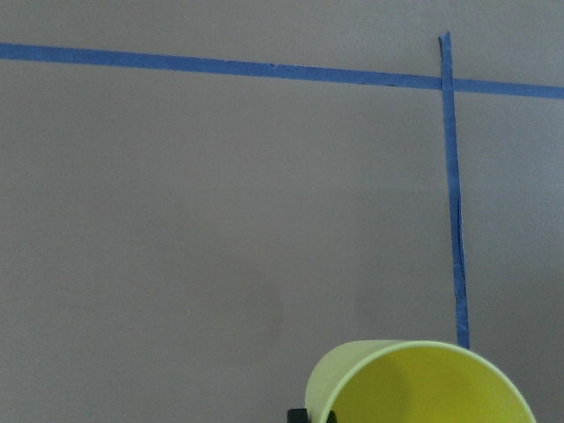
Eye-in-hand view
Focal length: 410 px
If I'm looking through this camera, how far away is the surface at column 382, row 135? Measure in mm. Maybe 299 mm.
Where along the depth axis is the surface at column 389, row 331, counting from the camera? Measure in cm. It's about 28.8 cm away.
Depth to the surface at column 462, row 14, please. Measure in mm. Maybe 321 mm.
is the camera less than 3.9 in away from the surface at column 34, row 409 no
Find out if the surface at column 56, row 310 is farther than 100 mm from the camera yes
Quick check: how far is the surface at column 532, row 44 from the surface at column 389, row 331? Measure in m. Close to 0.260 m.
